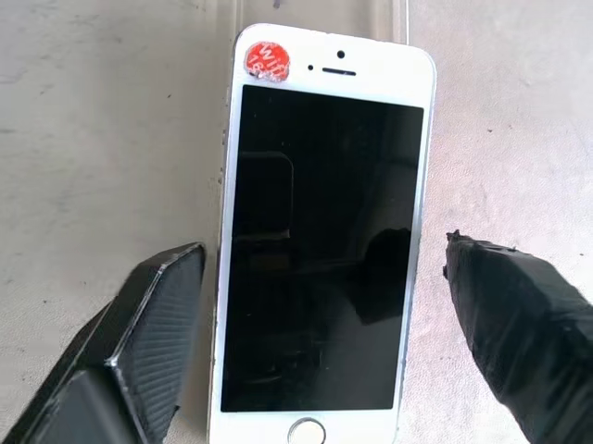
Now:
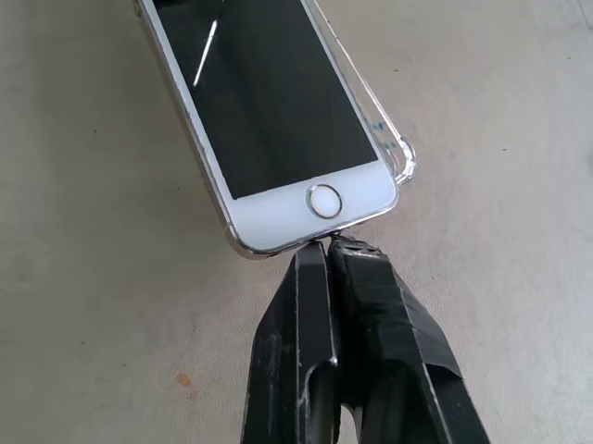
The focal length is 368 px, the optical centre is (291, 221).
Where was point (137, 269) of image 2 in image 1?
[157, 240]
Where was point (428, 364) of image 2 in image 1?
on the gripper
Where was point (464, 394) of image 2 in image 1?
on the gripper
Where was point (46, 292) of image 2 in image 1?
[75, 230]
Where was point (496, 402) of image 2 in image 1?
out of view
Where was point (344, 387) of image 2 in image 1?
on the gripper
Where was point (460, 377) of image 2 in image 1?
on the gripper
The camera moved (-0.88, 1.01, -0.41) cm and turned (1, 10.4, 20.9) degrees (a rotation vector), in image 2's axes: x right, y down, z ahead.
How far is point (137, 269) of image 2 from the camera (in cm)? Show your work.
Same point in image 1: (157, 240)
Lens distortion: small
Without the rotation = (157, 240) rotated by (-1, -10.4, -20.9) degrees = (95, 312)
Parallax in y = 312 − 269 = 43 px
Pixels from centre = 312 − 221 = 91 px
Depth = (focal length × move down − pixels from centre × move ahead) ÷ parallax = (368 × 1.01 − 91 × (-0.41)) ÷ 43 = (371.68 − (-37.31)) ÷ 43 = 408.99 ÷ 43 = 9.5 cm
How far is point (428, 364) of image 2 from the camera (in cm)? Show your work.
Same point in image 1: it moves with the camera, so can't triangulate
Depth by eye ≈ 5.8 cm
